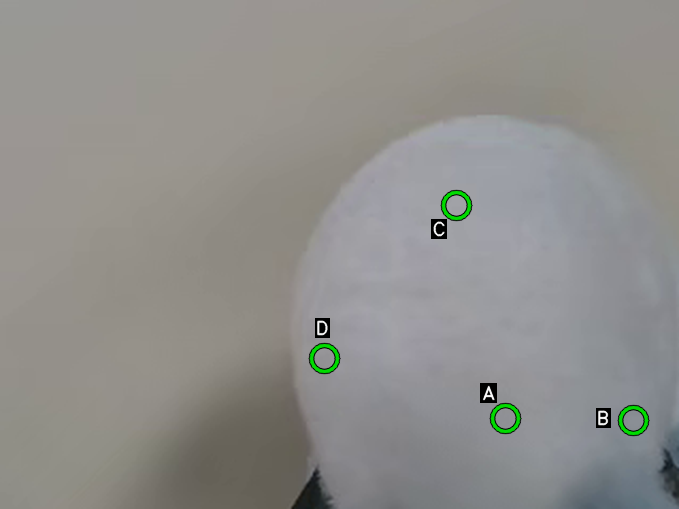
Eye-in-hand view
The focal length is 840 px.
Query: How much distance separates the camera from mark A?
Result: About 6.1 centimeters.
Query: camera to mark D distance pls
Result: About 7.1 centimeters.
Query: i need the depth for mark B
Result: About 6.1 centimeters.
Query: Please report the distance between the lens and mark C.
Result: About 7.8 centimeters.
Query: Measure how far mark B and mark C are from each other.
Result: About 2.6 centimeters.
